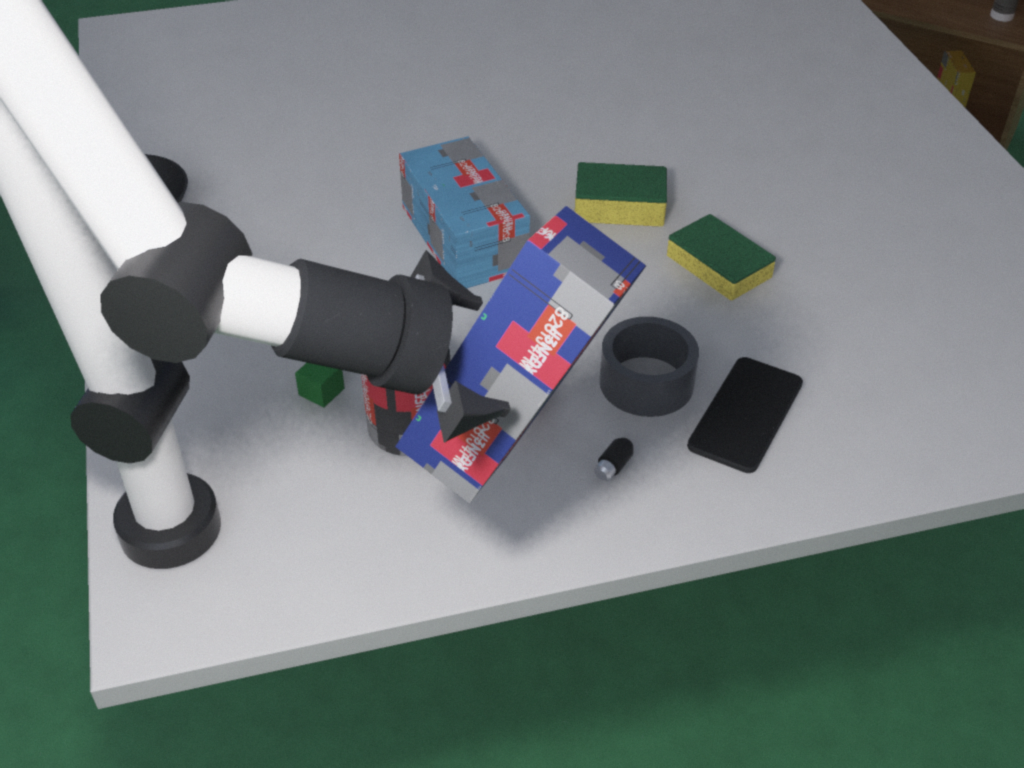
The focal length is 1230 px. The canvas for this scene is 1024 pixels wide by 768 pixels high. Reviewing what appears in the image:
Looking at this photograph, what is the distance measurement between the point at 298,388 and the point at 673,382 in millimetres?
373

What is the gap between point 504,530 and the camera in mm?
1117

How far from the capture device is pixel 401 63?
5.594 feet

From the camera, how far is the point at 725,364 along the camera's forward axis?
127.4 centimetres

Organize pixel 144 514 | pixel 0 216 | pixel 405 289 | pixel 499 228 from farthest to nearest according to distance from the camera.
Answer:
1. pixel 0 216
2. pixel 499 228
3. pixel 144 514
4. pixel 405 289

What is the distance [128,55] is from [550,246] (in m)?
1.139

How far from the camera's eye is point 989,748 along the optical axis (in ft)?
5.561

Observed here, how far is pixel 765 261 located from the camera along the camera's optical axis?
4.421ft

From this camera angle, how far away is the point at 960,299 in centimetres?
135.0

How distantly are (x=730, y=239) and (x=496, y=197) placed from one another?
10.50 inches

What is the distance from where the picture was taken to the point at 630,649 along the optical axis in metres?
1.807

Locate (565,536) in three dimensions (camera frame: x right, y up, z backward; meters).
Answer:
(0.048, -0.138, -1.112)

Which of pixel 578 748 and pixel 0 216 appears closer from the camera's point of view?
pixel 578 748

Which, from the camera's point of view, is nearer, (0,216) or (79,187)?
(79,187)

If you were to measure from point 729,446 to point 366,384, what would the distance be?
0.352m

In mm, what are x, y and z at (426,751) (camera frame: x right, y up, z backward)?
(-118, -506, -1689)

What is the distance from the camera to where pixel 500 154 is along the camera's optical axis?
154.7cm

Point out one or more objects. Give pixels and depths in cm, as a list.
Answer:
- block [319,383]: 120.4 cm
- phone [745,415]: 121.0 cm
